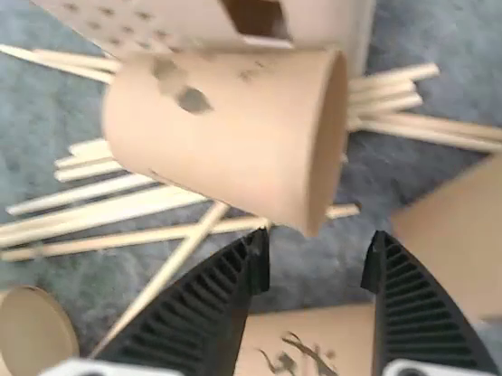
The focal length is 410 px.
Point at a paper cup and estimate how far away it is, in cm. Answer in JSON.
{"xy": [241, 129], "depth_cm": 13.9}
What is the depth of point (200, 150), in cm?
14.6
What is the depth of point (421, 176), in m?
0.204
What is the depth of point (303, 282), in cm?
20.5
